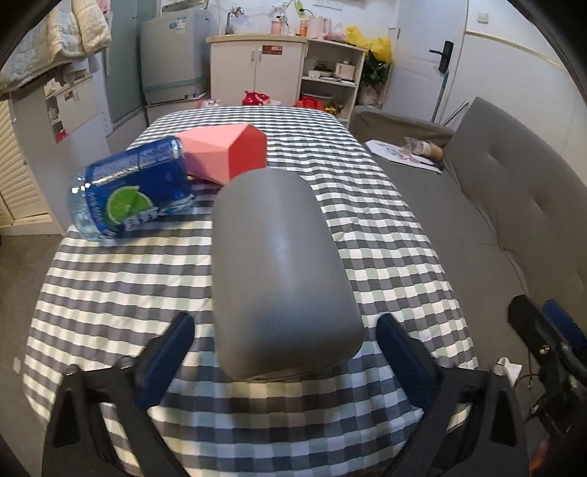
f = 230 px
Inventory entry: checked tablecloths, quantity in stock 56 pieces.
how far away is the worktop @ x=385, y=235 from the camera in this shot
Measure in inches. Roughly 7.8 inches.
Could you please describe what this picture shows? A robot gripper reaches towards a large grey object on a table with a checked cloth, with a blue can and a red block behind it and a grey bench seat to the right.
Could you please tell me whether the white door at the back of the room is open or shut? The white door appears to be shut.
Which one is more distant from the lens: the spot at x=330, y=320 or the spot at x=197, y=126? It's the spot at x=197, y=126.
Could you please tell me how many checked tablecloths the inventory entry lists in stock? 56 pieces.
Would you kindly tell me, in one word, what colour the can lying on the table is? Blue.
